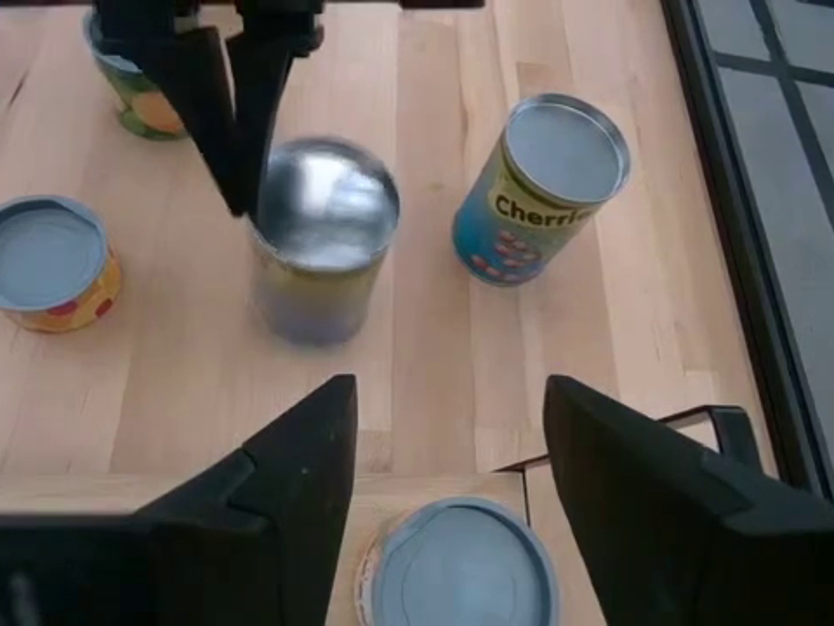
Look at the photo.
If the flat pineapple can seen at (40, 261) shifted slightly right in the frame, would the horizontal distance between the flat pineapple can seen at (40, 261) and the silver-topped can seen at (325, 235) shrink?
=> yes
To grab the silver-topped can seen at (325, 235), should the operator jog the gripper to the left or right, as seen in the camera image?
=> left
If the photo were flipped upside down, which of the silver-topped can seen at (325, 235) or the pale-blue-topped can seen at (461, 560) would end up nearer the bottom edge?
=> the silver-topped can
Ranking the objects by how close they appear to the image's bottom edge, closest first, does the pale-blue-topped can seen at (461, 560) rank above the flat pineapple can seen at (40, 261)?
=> yes
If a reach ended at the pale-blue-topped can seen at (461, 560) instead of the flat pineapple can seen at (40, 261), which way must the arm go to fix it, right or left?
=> left
